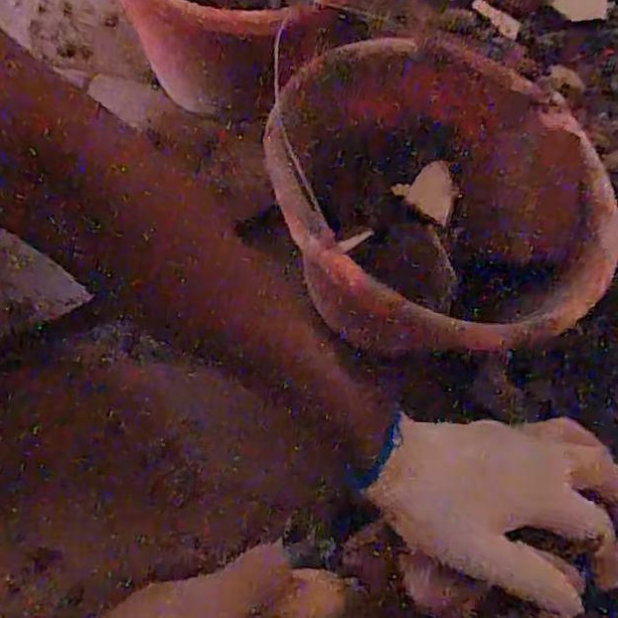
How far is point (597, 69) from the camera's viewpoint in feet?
1.934

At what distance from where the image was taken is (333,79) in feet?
1.551

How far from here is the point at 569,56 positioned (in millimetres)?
604

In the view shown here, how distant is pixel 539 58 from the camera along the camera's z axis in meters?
0.615
